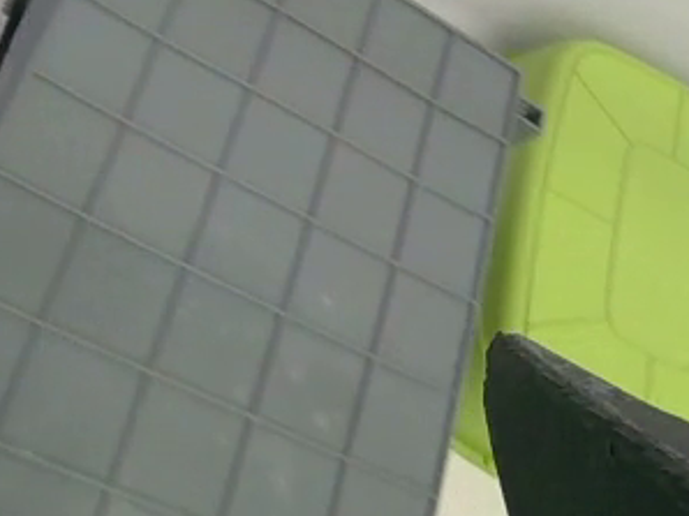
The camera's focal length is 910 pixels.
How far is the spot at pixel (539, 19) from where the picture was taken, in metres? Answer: Around 0.734 m
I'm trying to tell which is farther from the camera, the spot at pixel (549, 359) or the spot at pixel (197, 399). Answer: The spot at pixel (197, 399)
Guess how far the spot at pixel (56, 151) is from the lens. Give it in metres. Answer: Around 0.381 m
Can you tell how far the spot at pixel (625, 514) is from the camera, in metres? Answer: Around 0.100 m
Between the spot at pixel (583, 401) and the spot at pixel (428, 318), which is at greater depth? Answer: The spot at pixel (428, 318)
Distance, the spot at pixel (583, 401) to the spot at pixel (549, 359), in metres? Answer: Around 0.018 m
